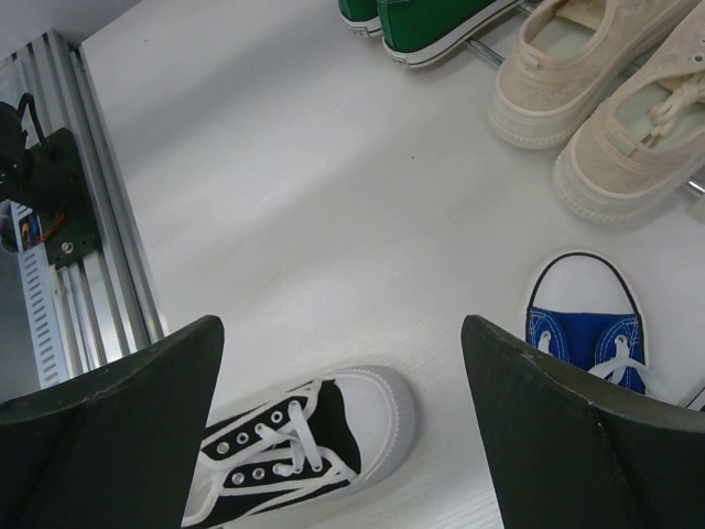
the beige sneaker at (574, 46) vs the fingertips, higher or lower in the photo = higher
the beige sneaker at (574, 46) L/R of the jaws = right
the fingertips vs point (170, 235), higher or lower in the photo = lower
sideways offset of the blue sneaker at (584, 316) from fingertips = right by 0.174 m
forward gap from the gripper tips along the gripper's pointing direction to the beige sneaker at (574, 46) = 0.253 m
